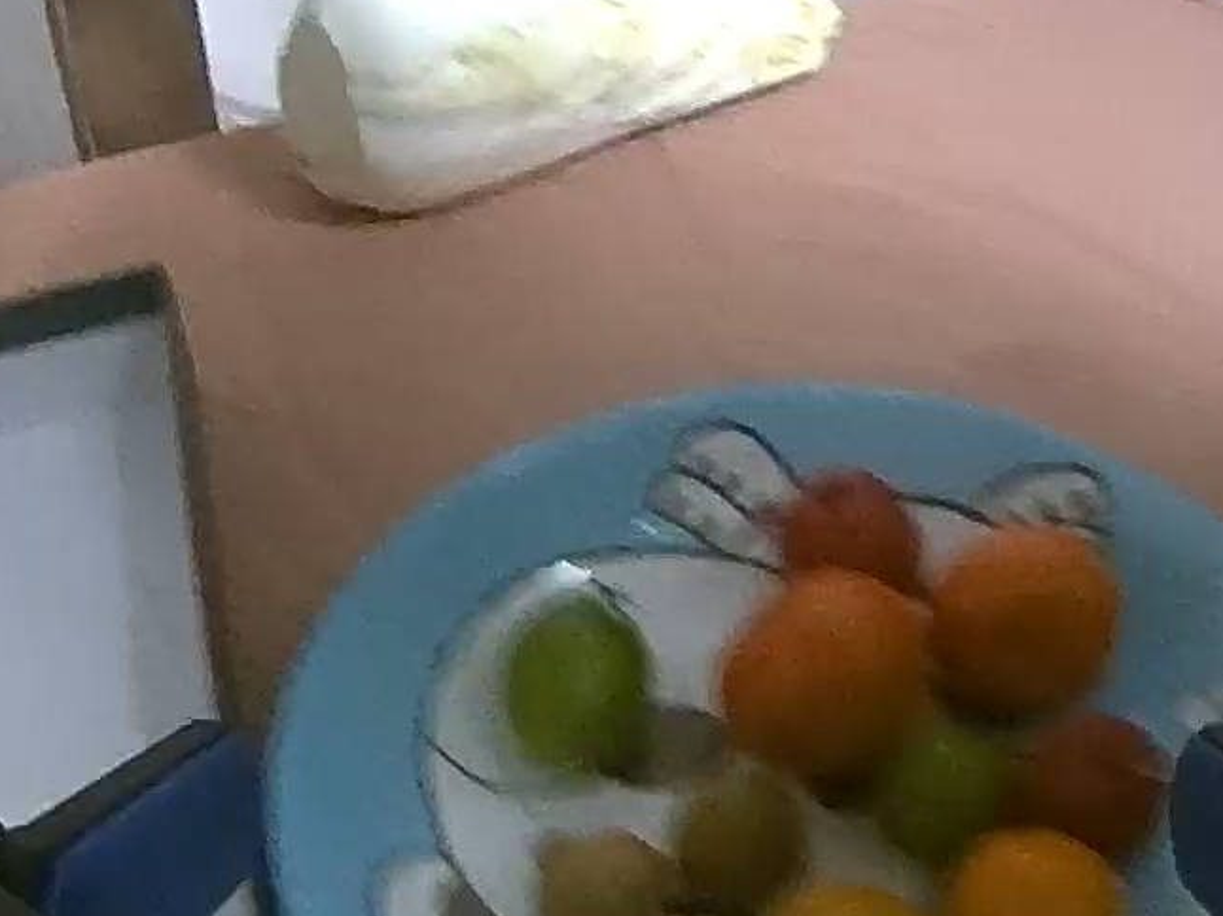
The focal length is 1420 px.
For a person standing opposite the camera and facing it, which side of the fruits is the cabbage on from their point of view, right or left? right
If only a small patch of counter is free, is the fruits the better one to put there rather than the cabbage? yes
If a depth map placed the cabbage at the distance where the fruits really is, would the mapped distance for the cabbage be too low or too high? too low
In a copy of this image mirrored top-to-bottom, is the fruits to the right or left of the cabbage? right
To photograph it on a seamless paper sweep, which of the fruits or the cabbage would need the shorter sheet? the fruits
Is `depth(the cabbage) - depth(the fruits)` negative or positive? positive
